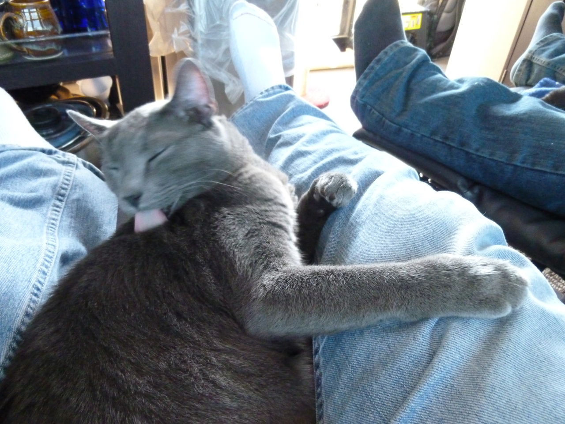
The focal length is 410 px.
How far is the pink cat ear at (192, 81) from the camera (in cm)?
41.0
